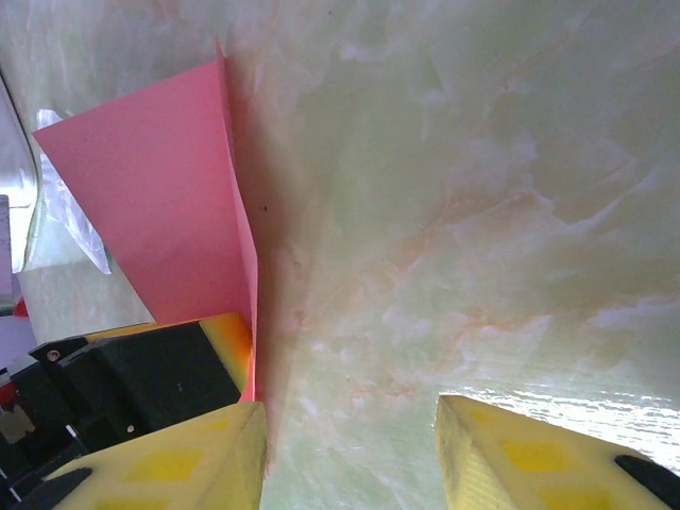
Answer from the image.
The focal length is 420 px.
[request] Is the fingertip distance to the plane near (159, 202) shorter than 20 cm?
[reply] Yep
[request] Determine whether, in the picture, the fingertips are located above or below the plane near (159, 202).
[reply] Below
